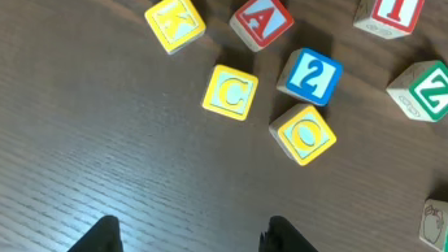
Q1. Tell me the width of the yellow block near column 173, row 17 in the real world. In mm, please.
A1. 30

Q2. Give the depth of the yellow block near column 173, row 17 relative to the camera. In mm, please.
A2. 272

